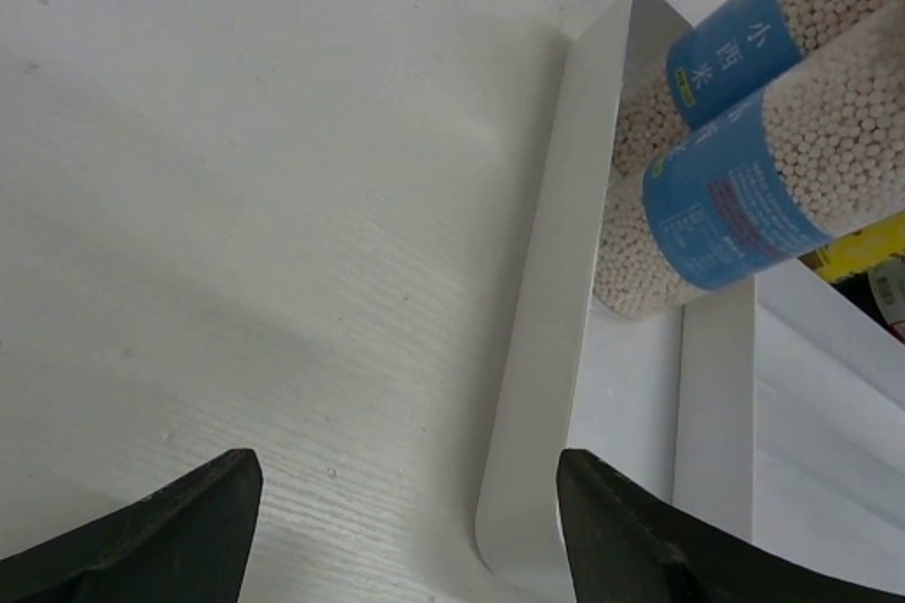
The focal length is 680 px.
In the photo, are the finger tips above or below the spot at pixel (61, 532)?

Above

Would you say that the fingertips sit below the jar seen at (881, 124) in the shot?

Yes

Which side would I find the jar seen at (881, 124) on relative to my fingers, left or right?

Right

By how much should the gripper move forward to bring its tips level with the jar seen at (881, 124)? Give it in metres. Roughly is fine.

Around 0.10 m

